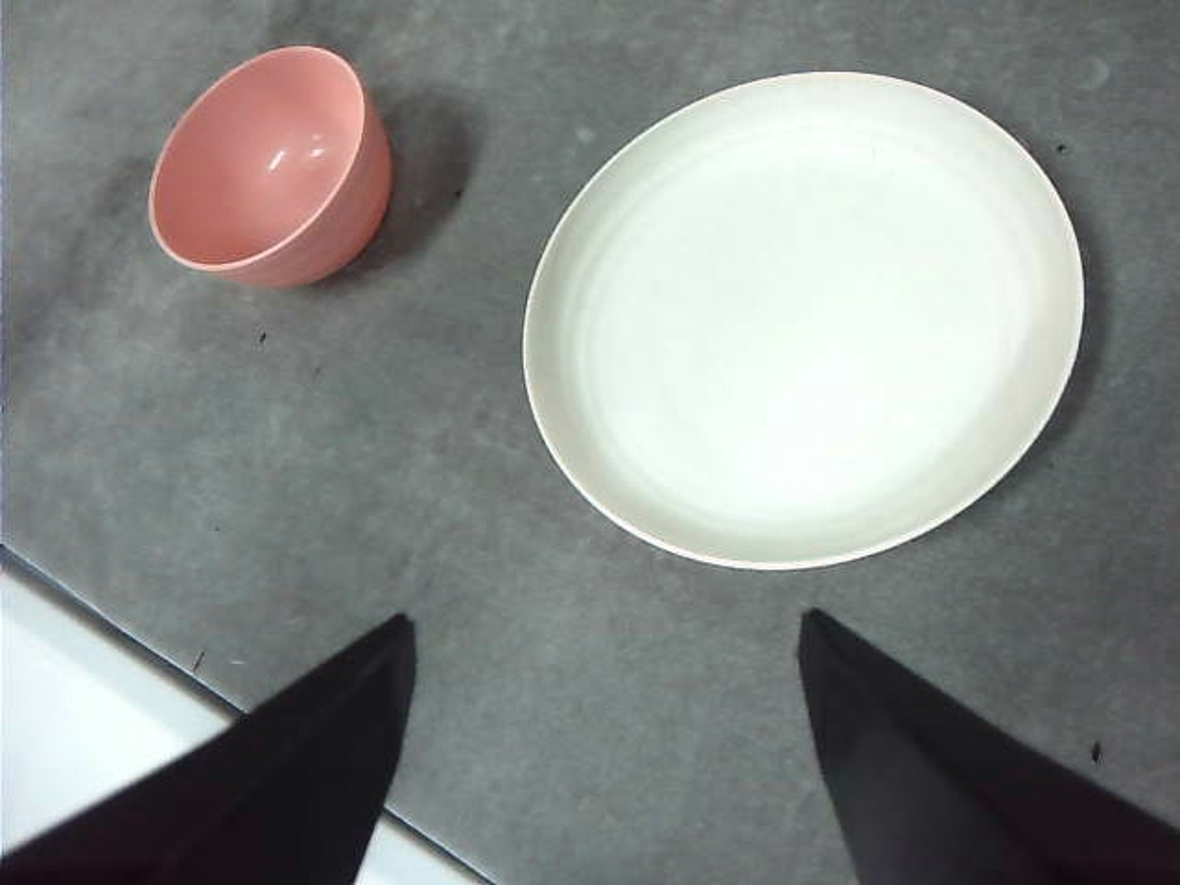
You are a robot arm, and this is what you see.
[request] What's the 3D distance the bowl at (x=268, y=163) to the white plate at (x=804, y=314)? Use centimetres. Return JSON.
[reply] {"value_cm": 28.4}
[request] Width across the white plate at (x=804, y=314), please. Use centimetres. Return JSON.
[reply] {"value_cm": 20.0}
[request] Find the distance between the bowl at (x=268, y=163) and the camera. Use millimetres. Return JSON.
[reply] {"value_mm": 425}
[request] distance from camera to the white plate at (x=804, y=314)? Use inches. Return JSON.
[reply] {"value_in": 12.7}
